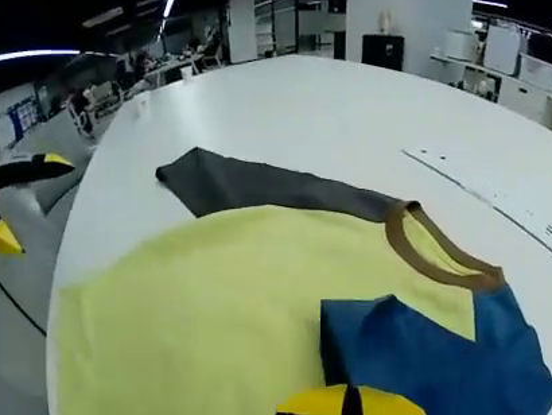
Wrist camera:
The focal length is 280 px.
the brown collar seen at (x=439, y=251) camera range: 0.235 metres.
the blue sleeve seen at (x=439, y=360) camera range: 0.151 metres.
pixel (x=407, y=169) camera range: 0.374 metres.
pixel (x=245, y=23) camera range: 5.230 metres.
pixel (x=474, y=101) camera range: 0.685 metres.
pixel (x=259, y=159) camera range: 0.447 metres.
